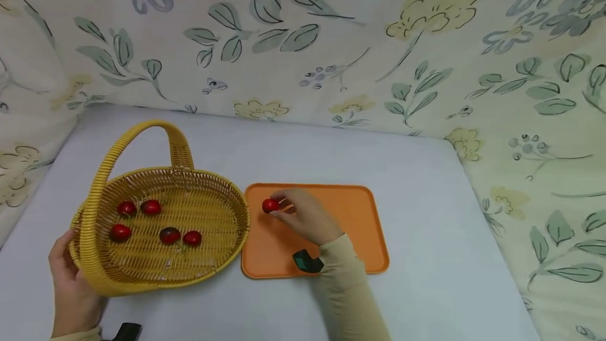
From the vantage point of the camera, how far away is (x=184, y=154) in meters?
0.423

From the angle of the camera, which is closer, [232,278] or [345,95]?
[232,278]

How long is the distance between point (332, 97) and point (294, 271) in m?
0.428

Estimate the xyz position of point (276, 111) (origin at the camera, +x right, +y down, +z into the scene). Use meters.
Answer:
(-0.069, -0.164, 0.620)

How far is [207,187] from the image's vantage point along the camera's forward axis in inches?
19.68

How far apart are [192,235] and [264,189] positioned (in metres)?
0.172

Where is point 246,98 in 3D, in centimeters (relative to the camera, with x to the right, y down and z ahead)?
(-13.0, -18.3, 56.3)

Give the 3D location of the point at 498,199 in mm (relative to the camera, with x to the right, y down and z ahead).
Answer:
(465, 77, 596)

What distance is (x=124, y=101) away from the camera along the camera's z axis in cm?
57.6

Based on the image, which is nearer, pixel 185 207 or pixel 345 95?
pixel 185 207

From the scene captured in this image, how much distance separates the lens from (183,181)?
0.485 metres

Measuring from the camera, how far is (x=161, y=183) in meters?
0.480

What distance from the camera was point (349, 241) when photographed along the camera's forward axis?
15.45 inches

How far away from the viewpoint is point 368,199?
573mm

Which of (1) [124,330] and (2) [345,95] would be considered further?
(2) [345,95]

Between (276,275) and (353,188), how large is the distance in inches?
10.86

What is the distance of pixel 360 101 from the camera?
602 mm

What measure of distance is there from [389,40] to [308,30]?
147 millimetres

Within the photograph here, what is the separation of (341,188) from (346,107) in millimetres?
225

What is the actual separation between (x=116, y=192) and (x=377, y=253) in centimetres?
52.6

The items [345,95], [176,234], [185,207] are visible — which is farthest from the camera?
[345,95]

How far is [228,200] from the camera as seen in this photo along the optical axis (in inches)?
19.88

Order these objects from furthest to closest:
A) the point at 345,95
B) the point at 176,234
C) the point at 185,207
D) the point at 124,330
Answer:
the point at 345,95, the point at 185,207, the point at 176,234, the point at 124,330
